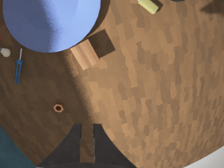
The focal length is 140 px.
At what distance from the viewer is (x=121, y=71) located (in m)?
0.365

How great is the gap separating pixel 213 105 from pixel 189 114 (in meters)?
0.127

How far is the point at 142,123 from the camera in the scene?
456 mm

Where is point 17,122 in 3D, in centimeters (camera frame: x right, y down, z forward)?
(-31.5, 13.5, 39.4)

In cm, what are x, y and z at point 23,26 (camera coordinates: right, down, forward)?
(-20.2, -13.6, 26.8)

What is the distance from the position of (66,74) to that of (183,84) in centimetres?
34.6

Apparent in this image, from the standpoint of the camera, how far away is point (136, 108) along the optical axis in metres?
0.424

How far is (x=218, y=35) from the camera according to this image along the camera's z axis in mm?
358

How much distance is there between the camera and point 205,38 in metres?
0.357

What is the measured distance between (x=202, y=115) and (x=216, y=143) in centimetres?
36.3

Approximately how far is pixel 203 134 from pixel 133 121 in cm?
41.1

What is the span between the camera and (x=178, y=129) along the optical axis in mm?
501

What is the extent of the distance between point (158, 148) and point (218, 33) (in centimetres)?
48.4

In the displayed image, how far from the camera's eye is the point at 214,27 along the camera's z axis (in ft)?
1.129

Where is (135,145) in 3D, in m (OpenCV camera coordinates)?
(0.094, 0.229, 0.502)

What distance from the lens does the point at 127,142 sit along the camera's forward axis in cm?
48.9

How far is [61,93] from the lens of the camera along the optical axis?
36.9 centimetres
